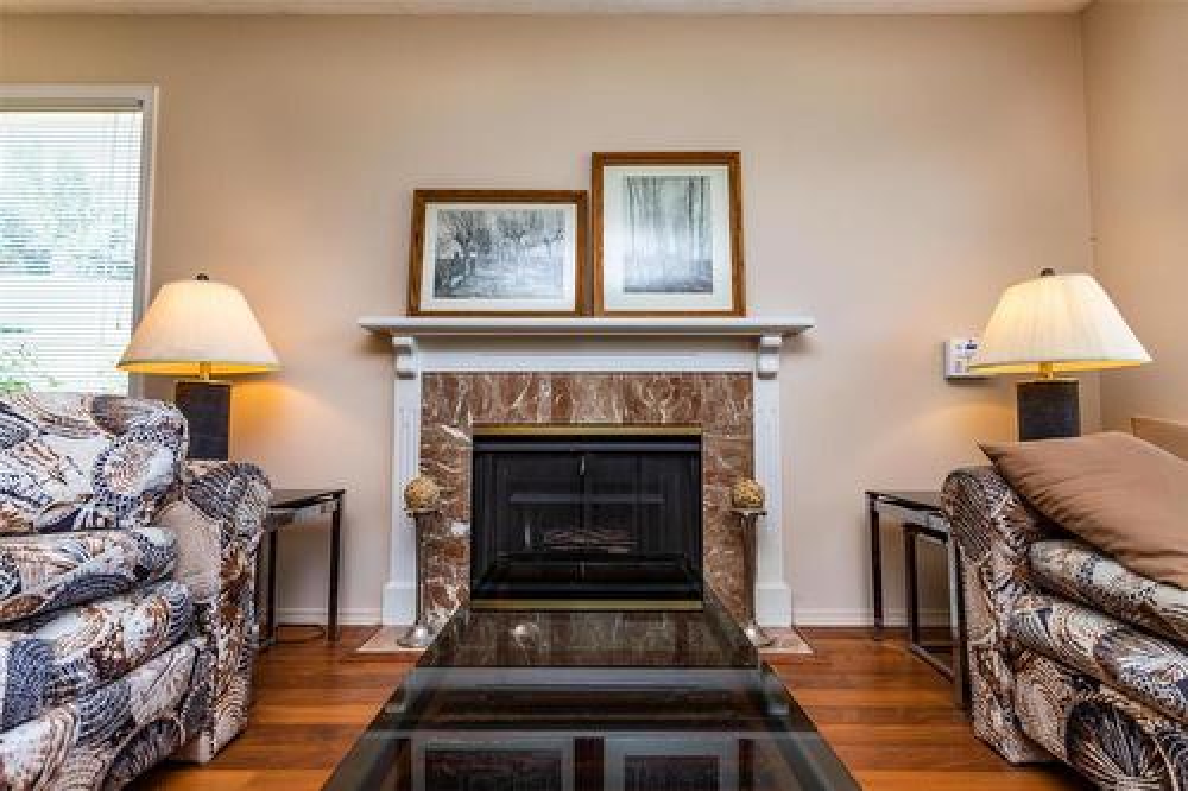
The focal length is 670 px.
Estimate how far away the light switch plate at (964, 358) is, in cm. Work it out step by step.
Endpoints: (962, 337), (962, 380)
Physical size ~ 16.9 cm
Size in pixels = 380 - 337 = 43 px
Distance = focal length * physical size / size in pixels = 670 * 16.9 / 43 = 263.3 cm
